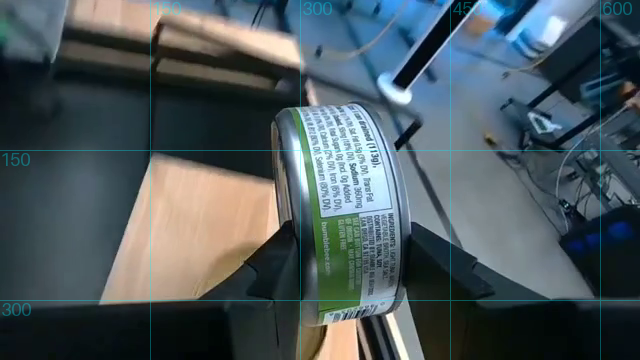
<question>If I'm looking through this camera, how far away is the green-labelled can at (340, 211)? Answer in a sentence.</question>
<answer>The green-labelled can at (340, 211) lies at roughly 9.0 cm from the camera.</answer>
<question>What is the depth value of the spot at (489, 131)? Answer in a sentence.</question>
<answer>From the viewpoint of this photo, the spot at (489, 131) is 283.7 cm away.</answer>
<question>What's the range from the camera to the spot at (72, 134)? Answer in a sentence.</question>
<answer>The image puts the spot at (72, 134) at a depth of 32.4 cm.</answer>
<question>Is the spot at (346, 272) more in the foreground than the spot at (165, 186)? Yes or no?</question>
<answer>Yes</answer>
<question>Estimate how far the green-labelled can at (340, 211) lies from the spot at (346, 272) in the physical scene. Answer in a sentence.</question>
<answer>Measured in 3D, the distance from the spot at (346, 272) to the green-labelled can at (340, 211) is 1.7 cm.</answer>
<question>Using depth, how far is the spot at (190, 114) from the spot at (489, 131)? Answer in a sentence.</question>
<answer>The segment joining the spot at (190, 114) and the spot at (489, 131) has a length of 293.6 cm.</answer>
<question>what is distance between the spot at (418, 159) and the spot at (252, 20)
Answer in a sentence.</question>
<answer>Measured point to point, the spot at (418, 159) and the spot at (252, 20) are 151.6 cm apart.</answer>
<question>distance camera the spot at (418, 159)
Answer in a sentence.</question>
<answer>The camera sees the spot at (418, 159) at a depth of 217.3 cm.</answer>
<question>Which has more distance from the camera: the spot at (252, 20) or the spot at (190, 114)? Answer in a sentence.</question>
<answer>Measured from the camera, the farther of the spot at (190, 114) and the spot at (252, 20) is the spot at (252, 20).</answer>
